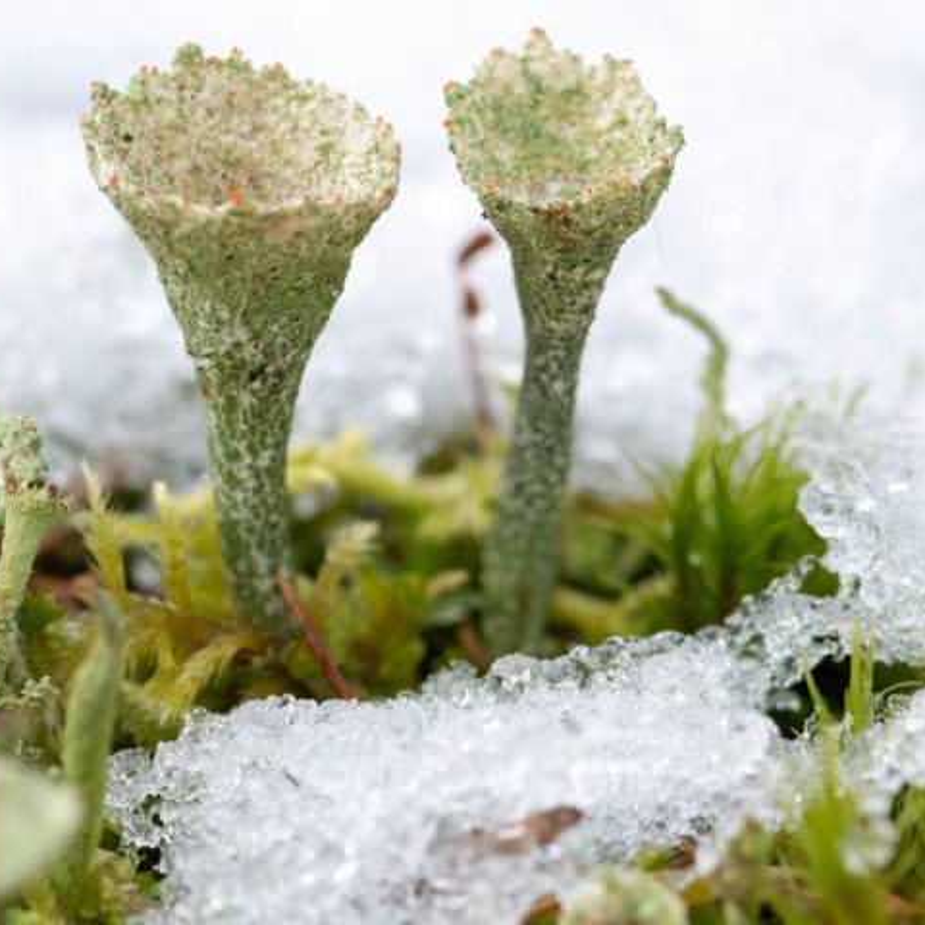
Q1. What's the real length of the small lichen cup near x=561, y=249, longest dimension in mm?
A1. My estimate is 18 mm.

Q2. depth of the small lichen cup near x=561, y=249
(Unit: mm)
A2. It's 67 mm away.

